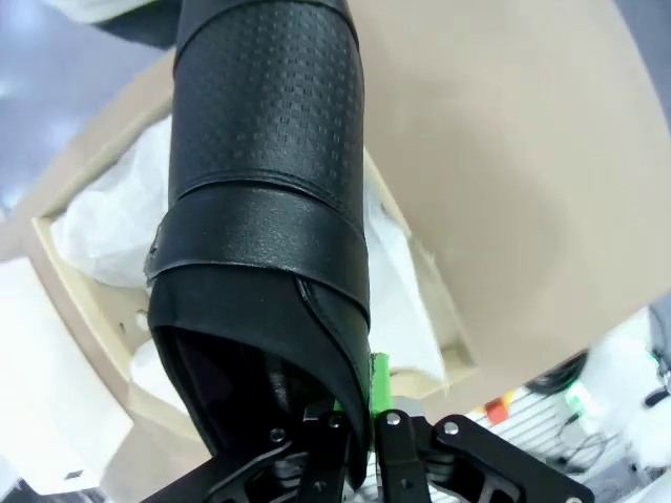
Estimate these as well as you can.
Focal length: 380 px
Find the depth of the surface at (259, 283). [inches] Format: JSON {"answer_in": 3.6}
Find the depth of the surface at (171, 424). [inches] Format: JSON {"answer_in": 15.1}
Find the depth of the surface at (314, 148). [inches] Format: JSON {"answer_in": 4.1}
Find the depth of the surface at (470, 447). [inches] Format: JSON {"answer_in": 3.4}
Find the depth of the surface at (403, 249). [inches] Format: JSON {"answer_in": 11.7}
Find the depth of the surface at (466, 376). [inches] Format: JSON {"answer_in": 16.3}
